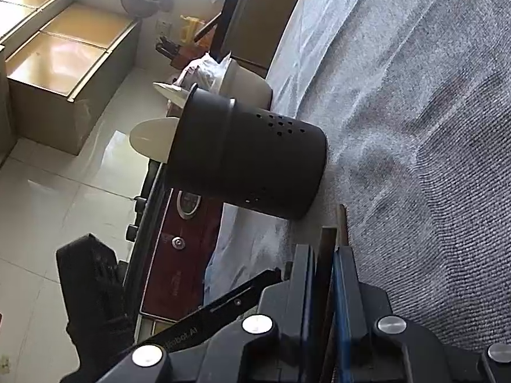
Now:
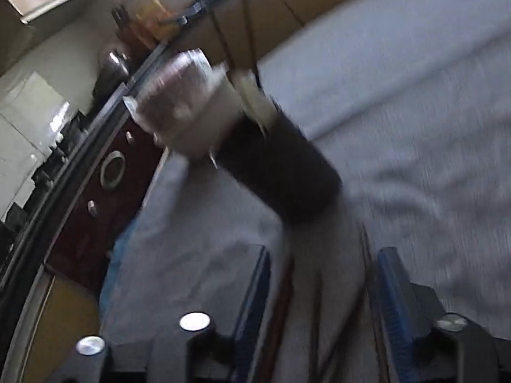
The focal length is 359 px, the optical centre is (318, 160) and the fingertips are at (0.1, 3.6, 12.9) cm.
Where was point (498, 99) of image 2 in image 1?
out of view
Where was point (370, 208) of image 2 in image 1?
[348, 179]
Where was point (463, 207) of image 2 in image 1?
[450, 138]
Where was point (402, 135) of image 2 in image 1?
[377, 53]
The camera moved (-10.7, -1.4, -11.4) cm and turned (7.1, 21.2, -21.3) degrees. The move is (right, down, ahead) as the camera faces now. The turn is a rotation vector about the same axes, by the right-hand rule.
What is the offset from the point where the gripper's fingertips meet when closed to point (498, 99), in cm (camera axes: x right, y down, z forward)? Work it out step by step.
In image 1: out of view, so can't triangulate
Estimated depth ≈ 28.5 cm
Right of the camera ≈ 15.9 cm
Down from the camera ≈ -5.4 cm
Offset = (right, down, depth) - fingertips = (15.9, -5.4, 28.5) - (0.1, 3.6, 12.9) = (15.8, -9.0, 15.6) cm
Between the fingers? no
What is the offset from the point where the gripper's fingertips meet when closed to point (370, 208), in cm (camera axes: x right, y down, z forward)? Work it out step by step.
In image 1: (348, 179)
Lens distortion: small
With the camera's turn undone = (348, 179) rotated by (-7.1, -21.2, 21.3) degrees = (196, 210)
Parallax in x = 196 - 370 = -174 px
Pixels from centre = 196 - 318 = -122 px
Depth = (focal length × move right - pixels from centre × move ahead) / parallax = (359 × (-10.7) - (-122) × (-11.4)) / (-174) = (-3841.3 - 1390.8) / (-174) = -5232.1 / (-174) = 30.1 cm
Right of the camera = (x - centre x) × depth / focal length = (370 - 318) × 30.1 / 359 = 4.4 cm
Down from the camera = (y - centre y) × depth / focal length = (208 - 160) × 30.1 / 359 = 4.0 cm
Offset = (right, down, depth) - fingertips = (4.4, 4.0, 30.1) - (0.1, 3.6, 12.9) = (4.3, 0.4, 17.2) cm
Between the fingers? no
